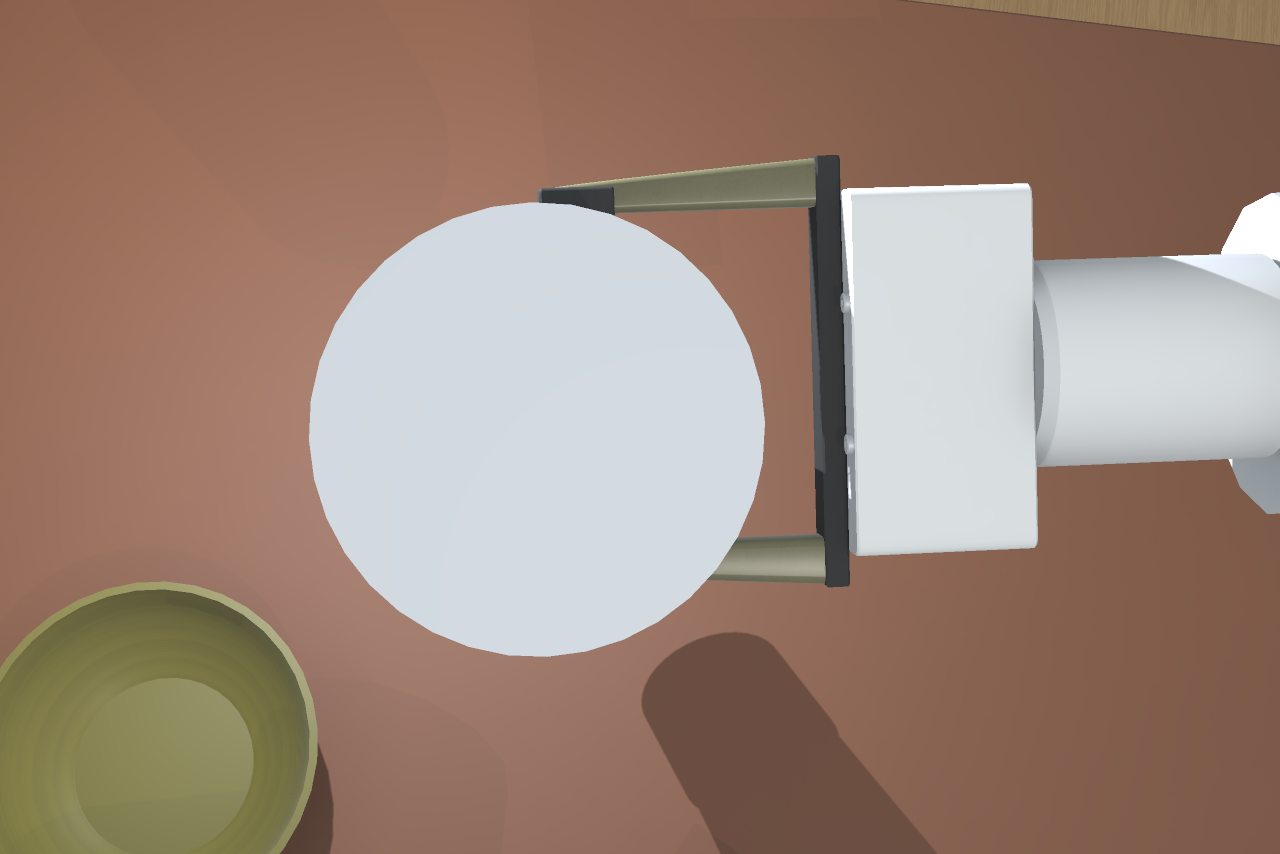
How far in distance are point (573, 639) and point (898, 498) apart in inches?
6.31

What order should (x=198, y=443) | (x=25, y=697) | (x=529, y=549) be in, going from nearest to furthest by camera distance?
(x=529, y=549)
(x=25, y=697)
(x=198, y=443)

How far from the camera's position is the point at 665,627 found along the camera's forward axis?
0.76 meters

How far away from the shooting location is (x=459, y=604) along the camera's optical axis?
0.33 meters

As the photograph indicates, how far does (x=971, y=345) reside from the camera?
473 mm

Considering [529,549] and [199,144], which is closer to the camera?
[529,549]

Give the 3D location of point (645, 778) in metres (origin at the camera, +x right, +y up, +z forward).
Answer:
(0.002, -0.131, 0.738)

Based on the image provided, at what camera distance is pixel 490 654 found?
2.477ft

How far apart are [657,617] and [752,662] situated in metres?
0.42

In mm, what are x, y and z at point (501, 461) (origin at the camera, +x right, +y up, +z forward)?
(-23, -6, 330)

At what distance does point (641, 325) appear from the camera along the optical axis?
0.33 meters

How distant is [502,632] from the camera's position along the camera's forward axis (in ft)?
1.09

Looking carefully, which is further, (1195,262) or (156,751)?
(156,751)

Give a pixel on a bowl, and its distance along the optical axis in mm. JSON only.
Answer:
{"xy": [154, 729], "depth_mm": 744}

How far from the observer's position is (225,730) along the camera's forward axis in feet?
2.44

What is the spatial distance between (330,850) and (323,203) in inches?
10.41

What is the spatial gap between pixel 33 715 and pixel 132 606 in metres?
0.05

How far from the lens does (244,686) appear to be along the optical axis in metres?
0.74
